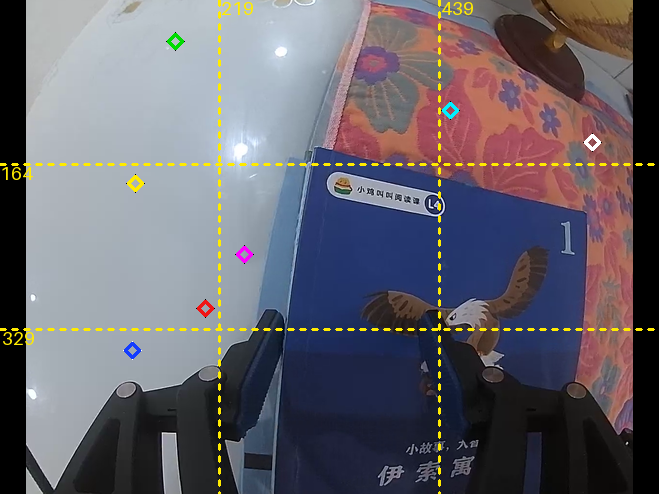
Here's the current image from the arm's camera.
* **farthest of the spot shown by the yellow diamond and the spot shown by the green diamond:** The spot shown by the green diamond.
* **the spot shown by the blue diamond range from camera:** 15.0 cm.
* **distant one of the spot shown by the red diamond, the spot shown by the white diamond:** The spot shown by the white diamond.
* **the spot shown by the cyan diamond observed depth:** 18.4 cm.
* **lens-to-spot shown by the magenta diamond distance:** 16.7 cm.
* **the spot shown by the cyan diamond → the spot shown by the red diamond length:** 20.7 cm.
